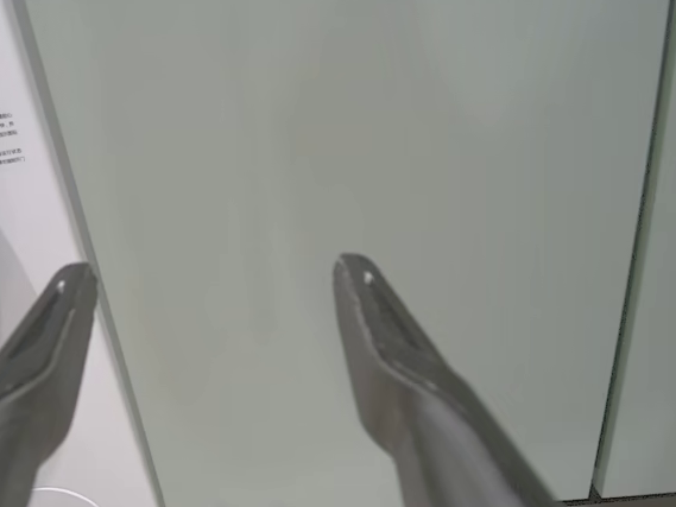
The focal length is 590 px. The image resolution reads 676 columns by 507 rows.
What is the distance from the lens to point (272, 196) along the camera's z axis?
1.414 feet

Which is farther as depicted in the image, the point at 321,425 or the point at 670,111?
the point at 321,425

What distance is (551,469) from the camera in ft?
2.015

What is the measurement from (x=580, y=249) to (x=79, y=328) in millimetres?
459

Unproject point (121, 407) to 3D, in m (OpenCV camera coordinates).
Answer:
(-0.197, 0.144, 0.518)

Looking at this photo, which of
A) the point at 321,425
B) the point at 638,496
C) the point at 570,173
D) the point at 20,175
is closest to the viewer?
the point at 20,175

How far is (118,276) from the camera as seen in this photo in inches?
17.63

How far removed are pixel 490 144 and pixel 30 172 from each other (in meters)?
0.335

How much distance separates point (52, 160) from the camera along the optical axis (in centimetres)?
39.3

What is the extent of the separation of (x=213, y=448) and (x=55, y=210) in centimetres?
27.4

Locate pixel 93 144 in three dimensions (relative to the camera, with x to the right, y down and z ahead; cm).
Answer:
(-17.5, -7.7, 39.0)

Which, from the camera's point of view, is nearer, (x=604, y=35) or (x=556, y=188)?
(x=604, y=35)

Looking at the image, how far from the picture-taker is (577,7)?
15.45 inches

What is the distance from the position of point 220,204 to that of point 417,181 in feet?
0.477

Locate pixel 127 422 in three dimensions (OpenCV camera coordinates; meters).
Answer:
(-0.195, 0.159, 0.528)

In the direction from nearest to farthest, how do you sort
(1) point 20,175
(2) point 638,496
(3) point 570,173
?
(1) point 20,175 < (3) point 570,173 < (2) point 638,496

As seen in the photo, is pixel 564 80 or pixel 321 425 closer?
pixel 564 80

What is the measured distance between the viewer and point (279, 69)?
0.384 metres

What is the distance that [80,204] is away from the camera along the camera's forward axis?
1.374ft

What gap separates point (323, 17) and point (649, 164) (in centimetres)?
26.1

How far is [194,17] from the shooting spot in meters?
0.358

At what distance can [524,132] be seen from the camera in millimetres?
433

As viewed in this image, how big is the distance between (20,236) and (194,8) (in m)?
0.225
